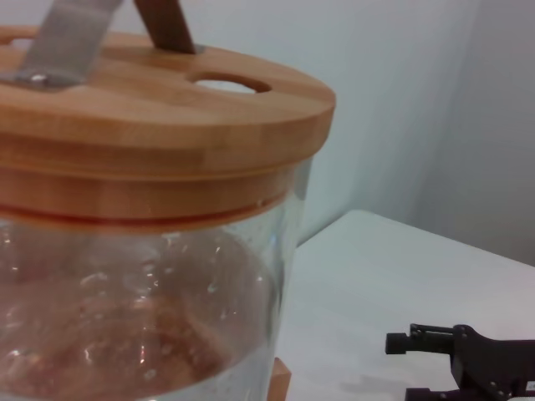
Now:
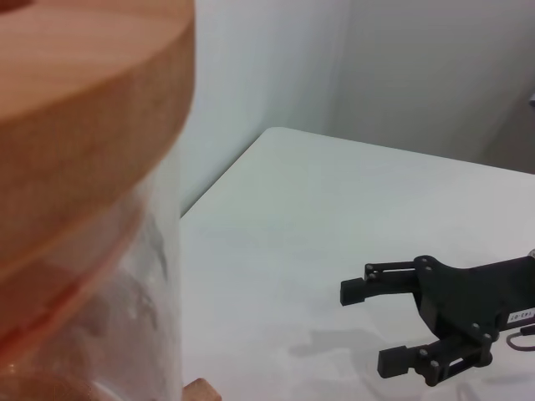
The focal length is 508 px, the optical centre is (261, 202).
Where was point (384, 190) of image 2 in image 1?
[450, 280]
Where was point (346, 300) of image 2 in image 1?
[390, 350]
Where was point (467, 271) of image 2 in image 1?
[499, 342]
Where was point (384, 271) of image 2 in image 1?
[426, 331]
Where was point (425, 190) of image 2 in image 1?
[490, 286]
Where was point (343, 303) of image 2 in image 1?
[387, 352]
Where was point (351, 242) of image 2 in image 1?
[410, 318]
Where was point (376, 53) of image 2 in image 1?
[467, 159]
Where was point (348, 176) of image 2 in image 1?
[417, 262]
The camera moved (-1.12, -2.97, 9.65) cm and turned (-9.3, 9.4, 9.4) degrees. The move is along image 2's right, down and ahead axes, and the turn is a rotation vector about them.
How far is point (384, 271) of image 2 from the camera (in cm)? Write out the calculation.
Match in image 1: (426, 331)
Lens distortion: small
With the camera's turn undone = (426, 331) rotated by (9.3, -9.4, -9.4) degrees = (346, 223)
Shift in y = 223 - 271 = -48 px
Pixels from centre = 223 - 202 = 21 px
Depth = (focal length · move down - pixels from centre · move ahead) / shift = (508 · (-2.97) - 21 · 9.65) / (-48) = (-1508.76 - 202.65) / (-48) = -1711.41 / (-48) = 35.7 cm
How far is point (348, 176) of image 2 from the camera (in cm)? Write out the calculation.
Match in image 1: (417, 262)
Lens distortion: small
With the camera's turn undone = (417, 262) rotated by (9.3, -9.4, -9.4) degrees = (330, 160)
Shift in x = 330 - 348 = -18 px
Pixels from centre = 330 - 261 = 69 px
Depth = (focal length · move right - pixels from centre · move ahead) / shift = (508 · (-1.12) - 69 · 9.65) / (-18) = (-568.96 - 665.85) / (-18) = -1234.81 / (-18) = 68.6 cm
